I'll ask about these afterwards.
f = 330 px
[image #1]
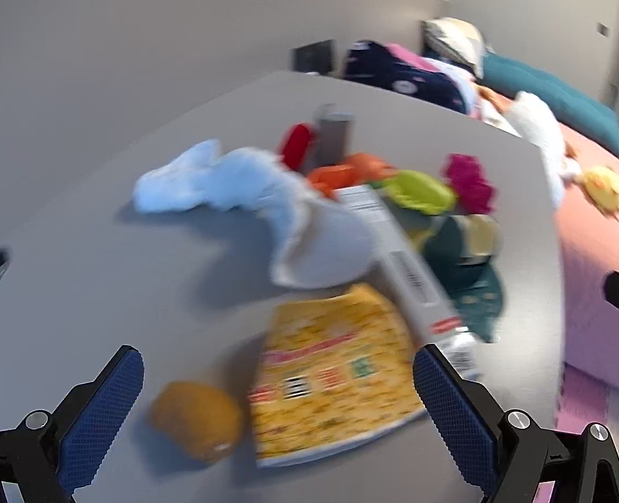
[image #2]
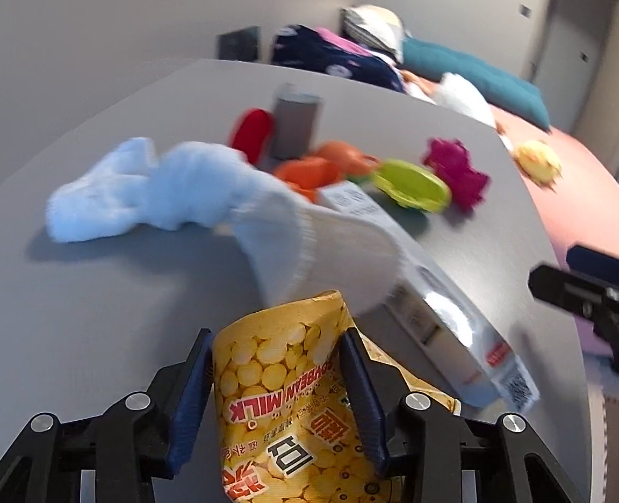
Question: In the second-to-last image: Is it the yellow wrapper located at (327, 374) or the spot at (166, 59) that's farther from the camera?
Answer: The spot at (166, 59).

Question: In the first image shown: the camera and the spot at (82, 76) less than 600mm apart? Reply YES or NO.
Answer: YES.

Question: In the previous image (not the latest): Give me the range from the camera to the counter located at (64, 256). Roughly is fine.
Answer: Approximately 227mm.

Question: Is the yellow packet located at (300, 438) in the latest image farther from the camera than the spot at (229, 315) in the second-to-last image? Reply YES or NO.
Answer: NO.

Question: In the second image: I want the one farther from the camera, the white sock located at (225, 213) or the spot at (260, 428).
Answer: The white sock located at (225, 213).

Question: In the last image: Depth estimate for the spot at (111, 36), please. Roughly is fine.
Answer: Approximately 272mm.

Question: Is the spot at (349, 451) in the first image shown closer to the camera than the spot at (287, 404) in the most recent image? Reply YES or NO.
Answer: NO.

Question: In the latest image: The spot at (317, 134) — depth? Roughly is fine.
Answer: Approximately 309mm.

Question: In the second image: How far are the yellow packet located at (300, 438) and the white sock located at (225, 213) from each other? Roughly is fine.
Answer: Approximately 119mm.

